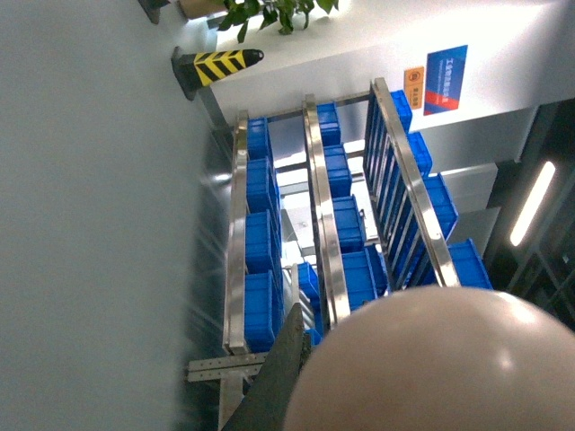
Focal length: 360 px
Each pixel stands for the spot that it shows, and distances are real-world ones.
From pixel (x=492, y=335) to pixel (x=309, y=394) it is 3.9 cm.
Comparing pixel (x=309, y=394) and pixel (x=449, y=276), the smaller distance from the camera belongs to pixel (x=309, y=394).
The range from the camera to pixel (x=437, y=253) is 173.8 cm.
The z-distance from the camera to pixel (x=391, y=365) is 7.2 cm.
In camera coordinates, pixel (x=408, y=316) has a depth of 7.8 cm.
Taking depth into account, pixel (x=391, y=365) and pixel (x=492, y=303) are 2.6 cm apart.
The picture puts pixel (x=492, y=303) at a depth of 7.6 cm.
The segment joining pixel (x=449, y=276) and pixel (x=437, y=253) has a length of 12.8 cm.
